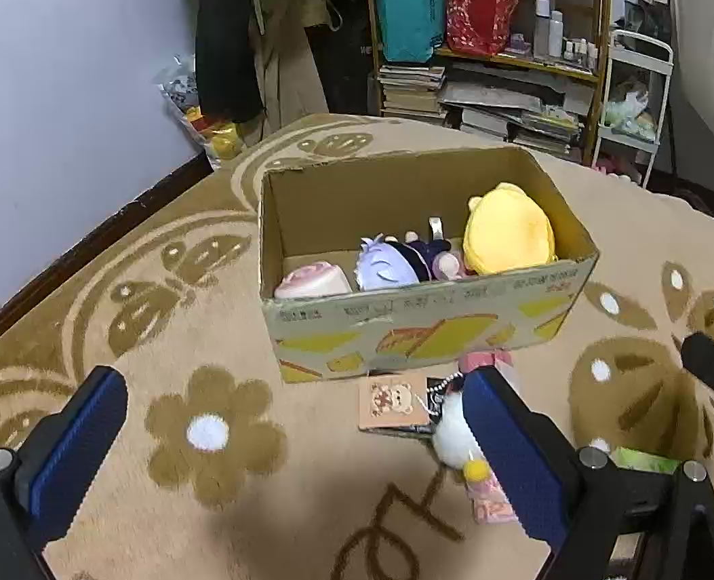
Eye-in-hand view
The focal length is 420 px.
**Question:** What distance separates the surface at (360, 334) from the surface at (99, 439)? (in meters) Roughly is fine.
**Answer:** Close to 0.21 meters.

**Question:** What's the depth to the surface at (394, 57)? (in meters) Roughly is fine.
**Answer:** I'd estimate 1.05 meters.

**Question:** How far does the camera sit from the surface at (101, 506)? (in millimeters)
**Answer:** Depth: 239 millimeters.

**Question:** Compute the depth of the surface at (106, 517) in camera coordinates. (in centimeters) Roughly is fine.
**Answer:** Depth: 23 centimeters.

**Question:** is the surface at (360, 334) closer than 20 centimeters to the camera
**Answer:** nope

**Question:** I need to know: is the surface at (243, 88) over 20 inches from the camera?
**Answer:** yep

